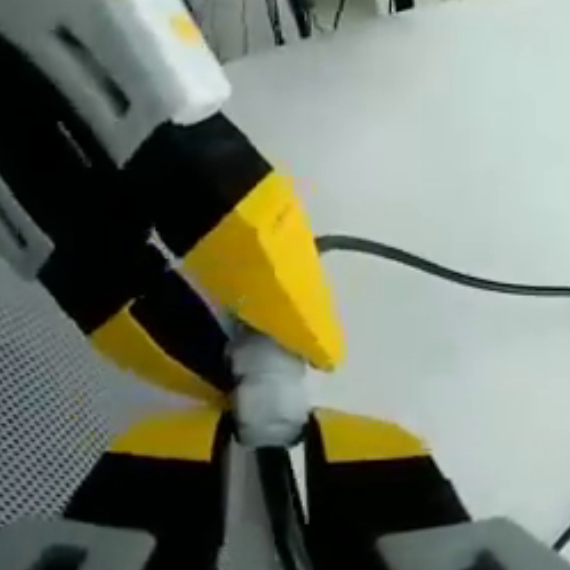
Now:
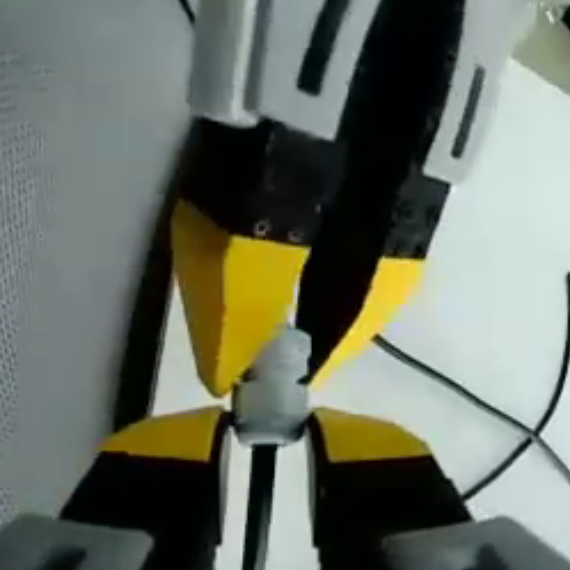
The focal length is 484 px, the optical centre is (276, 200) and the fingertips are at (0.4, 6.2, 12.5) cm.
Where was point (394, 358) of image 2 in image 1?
[519, 295]
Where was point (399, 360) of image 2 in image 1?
[525, 295]
